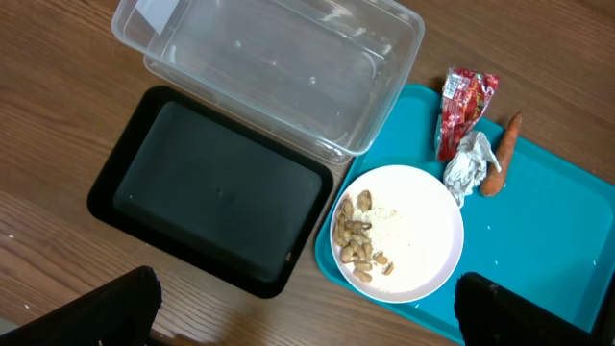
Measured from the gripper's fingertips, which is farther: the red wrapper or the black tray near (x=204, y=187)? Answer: the red wrapper
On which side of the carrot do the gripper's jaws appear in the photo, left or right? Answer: left
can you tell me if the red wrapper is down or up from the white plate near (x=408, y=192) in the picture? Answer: up
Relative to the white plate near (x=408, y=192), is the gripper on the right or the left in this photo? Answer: left
